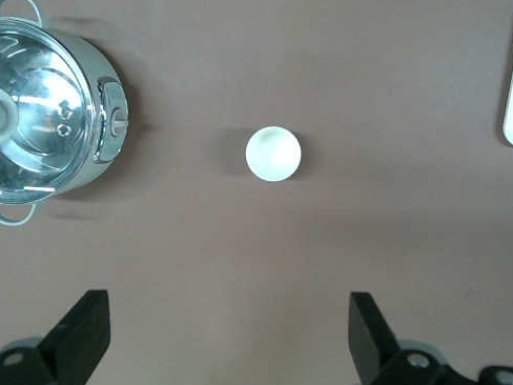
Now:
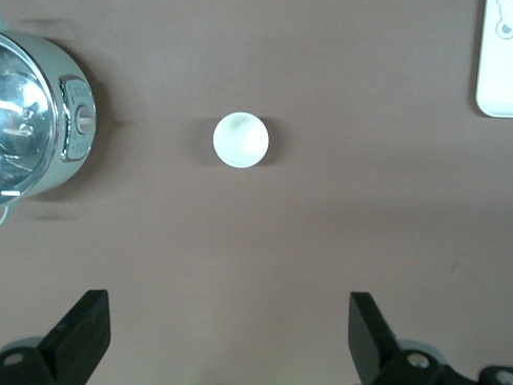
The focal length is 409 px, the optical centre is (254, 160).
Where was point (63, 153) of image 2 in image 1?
[96, 154]
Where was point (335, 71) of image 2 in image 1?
[367, 91]
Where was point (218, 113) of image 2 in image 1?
[248, 124]
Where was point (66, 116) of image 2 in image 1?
[102, 117]
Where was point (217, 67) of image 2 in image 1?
[250, 79]
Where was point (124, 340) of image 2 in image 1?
[134, 344]
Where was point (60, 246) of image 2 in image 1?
[77, 246]
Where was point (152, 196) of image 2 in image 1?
[175, 202]
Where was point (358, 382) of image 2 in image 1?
on the gripper
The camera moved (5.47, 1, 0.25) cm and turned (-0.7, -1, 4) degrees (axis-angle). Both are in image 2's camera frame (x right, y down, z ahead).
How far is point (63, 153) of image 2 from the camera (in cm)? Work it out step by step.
In image 1: (96, 154)
Lens distortion: small
Without the rotation = (96, 154) rotated by (0.7, 1, -4) degrees = (104, 160)
Disparity in x = 104 - 63 = 41 px
Pixels from centre = 104 - 254 = -150 px
Depth = (focal length · move right - pixels from centre · move ahead) / disparity = (409 · 5.47 - (-150) · 0.25) / 41 = (2237.23 - (-37.5)) / 41 = 2274.73 / 41 = 55.5 cm
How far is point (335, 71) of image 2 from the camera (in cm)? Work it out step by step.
In image 1: (367, 91)
Lens distortion: small
Without the rotation = (367, 91) rotated by (0.7, 1, -4) degrees = (370, 77)
Disparity in x = 370 - 335 = 35 px
Pixels from centre = 370 - 254 = 116 px
Depth = (focal length · move right - pixels from centre · move ahead) / disparity = (409 · 5.47 - 116 · 0.25) / 35 = (2237.23 - 29) / 35 = 2208.23 / 35 = 63.1 cm
